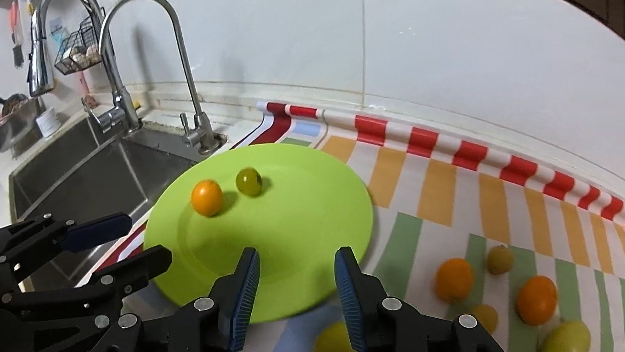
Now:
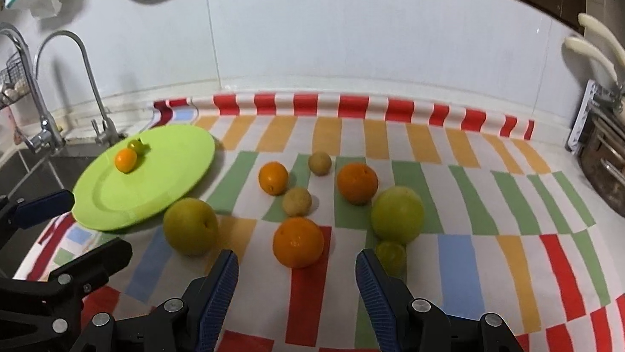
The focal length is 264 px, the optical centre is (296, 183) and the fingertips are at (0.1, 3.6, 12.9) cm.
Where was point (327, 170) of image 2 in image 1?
[507, 270]
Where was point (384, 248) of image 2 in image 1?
out of view
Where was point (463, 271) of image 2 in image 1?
out of view
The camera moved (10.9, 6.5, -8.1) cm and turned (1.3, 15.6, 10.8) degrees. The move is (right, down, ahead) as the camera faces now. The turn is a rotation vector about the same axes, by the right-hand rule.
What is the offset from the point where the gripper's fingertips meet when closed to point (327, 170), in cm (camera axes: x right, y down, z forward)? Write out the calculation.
Same point in image 1: (507, 270)
Lens distortion: too large to triangulate
Depth ≈ 29.0 cm
Right of the camera = (x - centre x) × depth / focal length = (327 - 296) × 29.0 / 264 = 3.4 cm
Down from the camera = (y - centre y) × depth / focal length = (170 - 183) × 29.0 / 264 = -1.4 cm
From the fingertips = (right, down, depth) - fingertips = (3.4, -1.4, 29.0) - (0.1, 3.6, 12.9) = (3.3, -5.0, 16.1) cm
Between the fingers? no
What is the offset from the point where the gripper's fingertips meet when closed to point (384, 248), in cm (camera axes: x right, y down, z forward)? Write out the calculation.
Same point in image 1: out of view, so can't triangulate
Depth ≈ 18.9 cm
Right of the camera ≈ 6.7 cm
Down from the camera ≈ 4.9 cm
From the fingertips = (right, down, depth) - fingertips = (6.7, 4.9, 18.9) - (0.1, 3.6, 12.9) = (6.6, 1.3, 6.0) cm
Between the fingers? no
